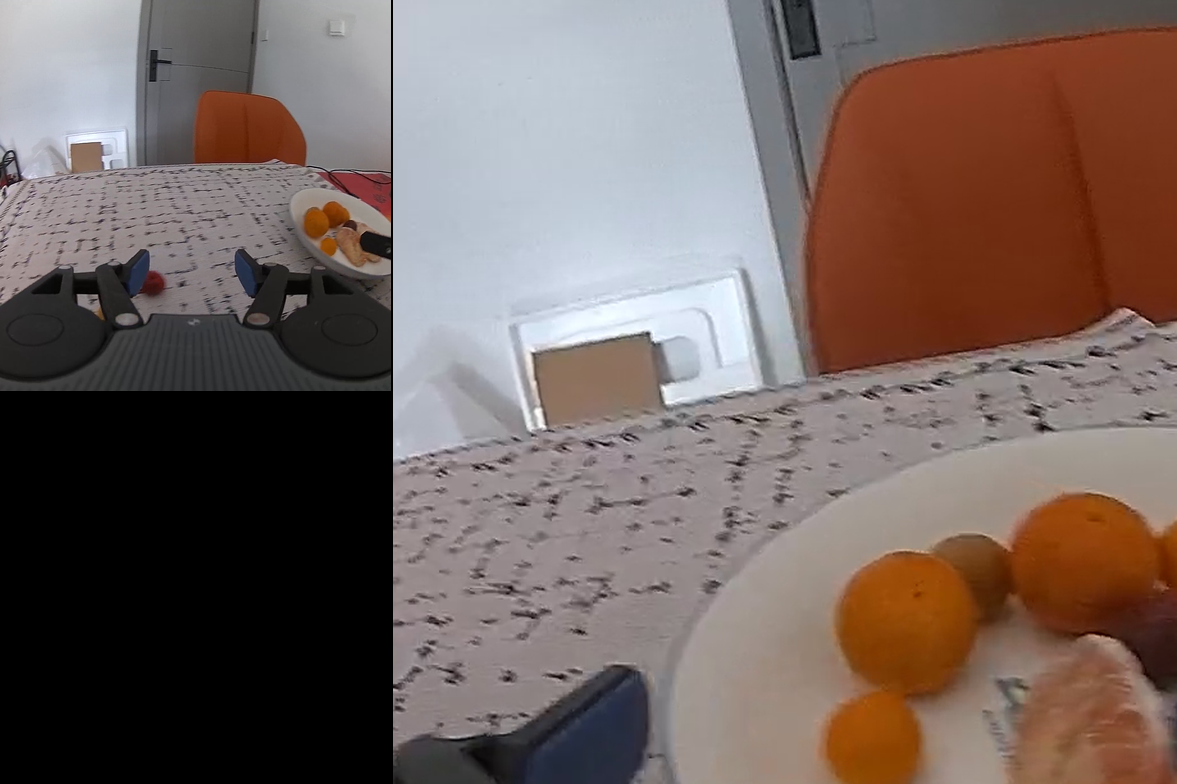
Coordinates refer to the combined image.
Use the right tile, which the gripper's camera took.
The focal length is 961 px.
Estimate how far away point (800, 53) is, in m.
1.55
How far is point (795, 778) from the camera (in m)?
0.22
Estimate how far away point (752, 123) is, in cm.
159.2
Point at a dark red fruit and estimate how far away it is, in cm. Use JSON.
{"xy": [1165, 638], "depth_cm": 23.3}
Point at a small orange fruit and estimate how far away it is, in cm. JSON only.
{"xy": [875, 743], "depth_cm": 21.9}
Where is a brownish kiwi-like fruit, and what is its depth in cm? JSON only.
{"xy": [973, 570], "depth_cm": 27.4}
